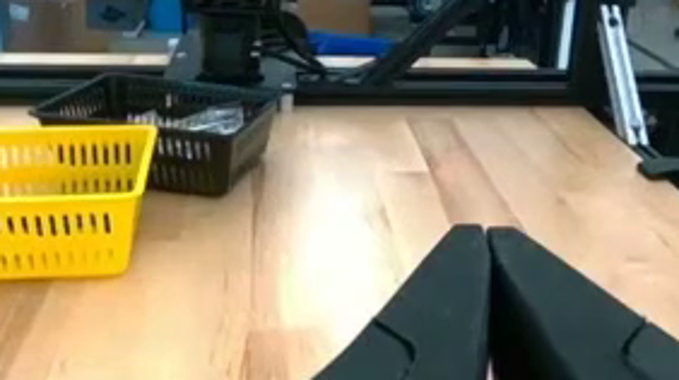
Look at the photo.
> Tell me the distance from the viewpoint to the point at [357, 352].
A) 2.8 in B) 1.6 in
A
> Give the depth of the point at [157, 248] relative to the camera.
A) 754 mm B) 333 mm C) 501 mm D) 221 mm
C
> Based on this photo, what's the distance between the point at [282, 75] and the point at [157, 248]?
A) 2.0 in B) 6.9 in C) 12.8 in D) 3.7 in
C
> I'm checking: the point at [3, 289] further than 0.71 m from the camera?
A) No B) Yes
A
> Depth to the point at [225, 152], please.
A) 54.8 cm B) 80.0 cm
A
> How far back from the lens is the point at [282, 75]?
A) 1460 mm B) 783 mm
B
